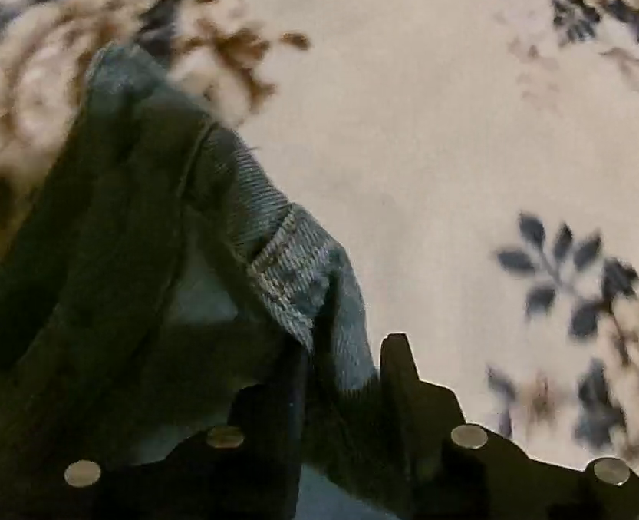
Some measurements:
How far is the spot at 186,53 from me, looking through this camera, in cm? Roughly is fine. 22 cm
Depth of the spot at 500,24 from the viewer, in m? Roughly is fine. 0.25 m
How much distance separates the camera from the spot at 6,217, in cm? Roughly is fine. 20 cm
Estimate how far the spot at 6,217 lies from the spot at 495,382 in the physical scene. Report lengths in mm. 266 mm
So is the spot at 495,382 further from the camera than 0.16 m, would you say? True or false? true
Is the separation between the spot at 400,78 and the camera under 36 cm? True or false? true
